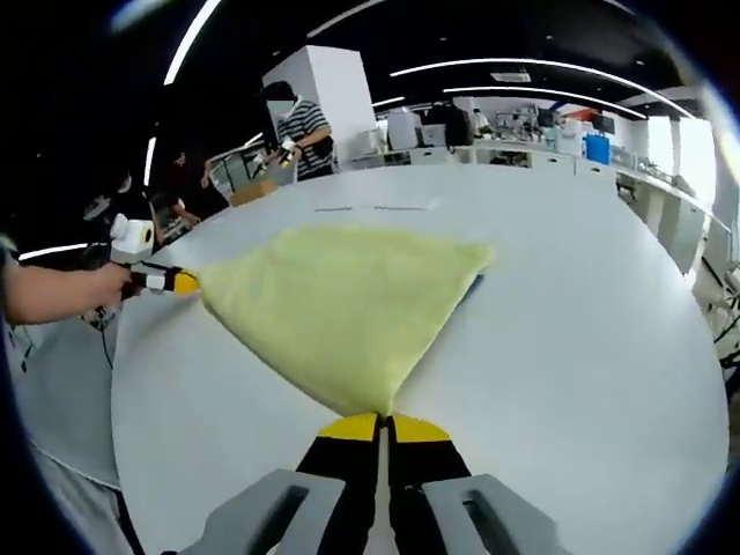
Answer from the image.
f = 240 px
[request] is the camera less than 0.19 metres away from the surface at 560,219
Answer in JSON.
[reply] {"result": false}
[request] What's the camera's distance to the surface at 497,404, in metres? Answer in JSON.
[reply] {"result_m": 0.116}
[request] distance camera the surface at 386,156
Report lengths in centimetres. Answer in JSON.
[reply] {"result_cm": 246.7}
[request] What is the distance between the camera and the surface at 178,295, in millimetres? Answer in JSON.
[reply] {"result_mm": 340}
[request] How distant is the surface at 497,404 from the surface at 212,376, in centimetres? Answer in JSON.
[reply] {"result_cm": 21.8}
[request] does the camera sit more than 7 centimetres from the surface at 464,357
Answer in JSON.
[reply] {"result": true}
